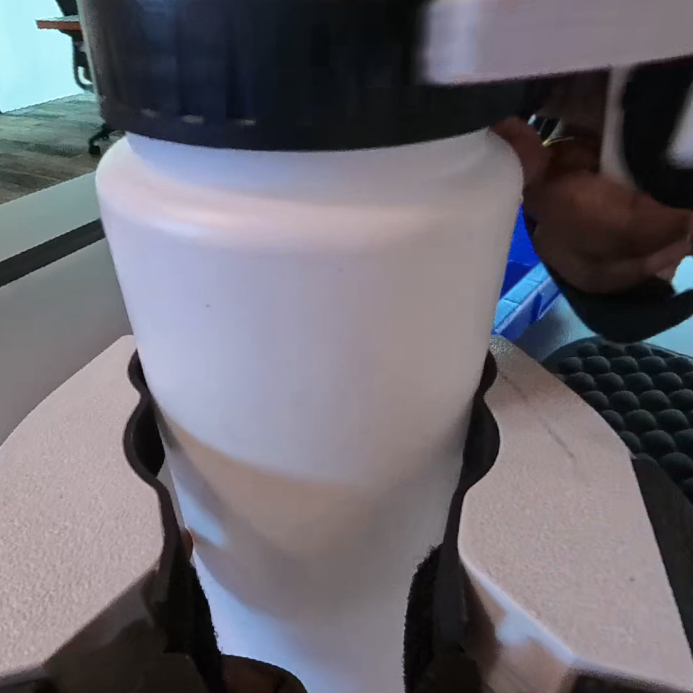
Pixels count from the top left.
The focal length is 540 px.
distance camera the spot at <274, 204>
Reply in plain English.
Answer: From where the picture was taken, the spot at <274, 204> is about 6.8 cm away.
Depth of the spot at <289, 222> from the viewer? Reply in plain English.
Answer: The spot at <289, 222> sits 6.8 cm from the camera.
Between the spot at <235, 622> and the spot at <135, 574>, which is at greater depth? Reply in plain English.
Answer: Comparing the spot at <235, 622> with the spot at <135, 574>, the object at greater depth is the spot at <235, 622>.
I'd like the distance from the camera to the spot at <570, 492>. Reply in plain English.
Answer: The spot at <570, 492> sits 8.2 cm from the camera.
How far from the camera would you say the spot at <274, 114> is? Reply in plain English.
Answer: The depth of the spot at <274, 114> is 6.3 cm.
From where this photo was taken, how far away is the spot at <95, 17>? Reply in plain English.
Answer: The depth of the spot at <95, 17> is 6.7 cm.
